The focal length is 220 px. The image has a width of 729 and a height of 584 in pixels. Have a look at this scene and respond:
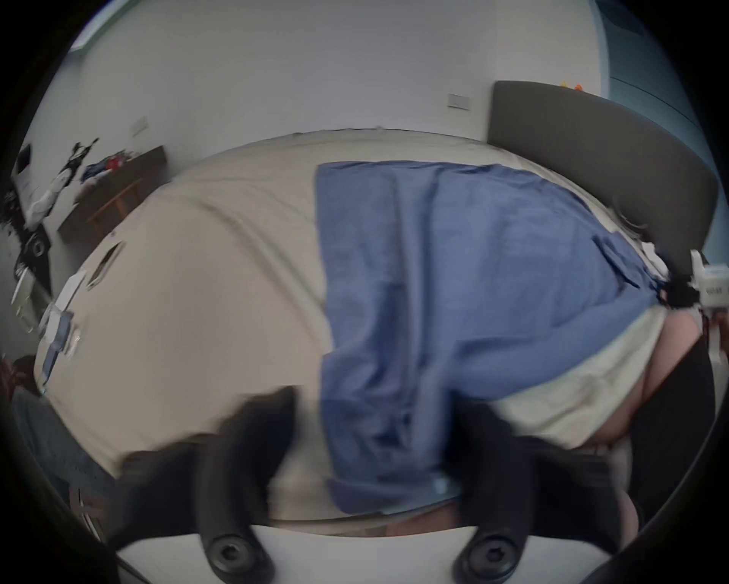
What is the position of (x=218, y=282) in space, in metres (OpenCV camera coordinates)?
(-0.140, -0.010, 0.178)

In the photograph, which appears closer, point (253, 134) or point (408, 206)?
point (408, 206)

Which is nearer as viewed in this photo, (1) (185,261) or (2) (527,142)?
(1) (185,261)

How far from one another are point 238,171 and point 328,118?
34.00 inches

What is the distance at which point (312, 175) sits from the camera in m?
0.372

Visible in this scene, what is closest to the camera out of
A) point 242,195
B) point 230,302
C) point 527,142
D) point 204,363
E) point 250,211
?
point 204,363

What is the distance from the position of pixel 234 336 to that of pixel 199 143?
1551mm

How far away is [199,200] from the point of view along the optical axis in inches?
13.72

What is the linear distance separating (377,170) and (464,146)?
644 millimetres

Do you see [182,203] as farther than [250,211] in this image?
Yes

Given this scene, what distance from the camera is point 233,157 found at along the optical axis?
0.684 m

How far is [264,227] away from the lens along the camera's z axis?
23.8 cm

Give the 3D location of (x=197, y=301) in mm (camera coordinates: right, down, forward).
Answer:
(-156, 8, 163)

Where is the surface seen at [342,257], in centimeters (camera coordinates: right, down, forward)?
(-2.1, -3.3, 20.0)

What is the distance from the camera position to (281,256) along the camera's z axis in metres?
0.200

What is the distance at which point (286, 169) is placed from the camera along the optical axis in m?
0.426

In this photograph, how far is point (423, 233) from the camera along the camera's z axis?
0.737 ft

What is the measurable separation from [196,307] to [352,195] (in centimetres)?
24.4

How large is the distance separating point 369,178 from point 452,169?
0.657 feet

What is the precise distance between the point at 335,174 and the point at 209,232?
0.792ft

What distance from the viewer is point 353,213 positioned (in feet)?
0.839

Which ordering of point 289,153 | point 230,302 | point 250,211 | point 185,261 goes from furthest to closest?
point 289,153 → point 250,211 → point 185,261 → point 230,302

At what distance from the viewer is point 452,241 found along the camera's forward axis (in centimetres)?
21.9
